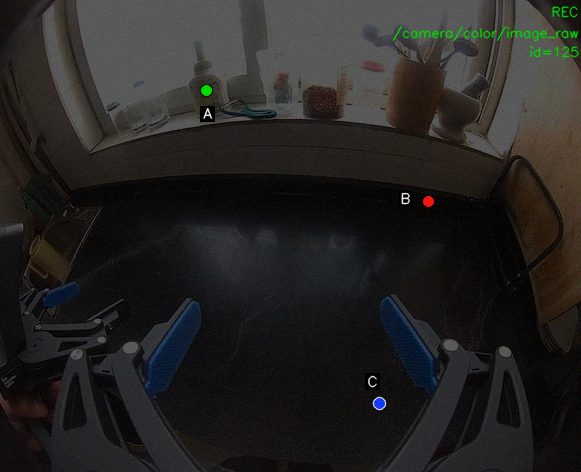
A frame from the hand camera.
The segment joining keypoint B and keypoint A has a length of fifty-three centimetres.
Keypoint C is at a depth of twenty-four centimetres.
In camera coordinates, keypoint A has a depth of thirty-four centimetres.
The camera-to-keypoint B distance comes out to forty-four centimetres.
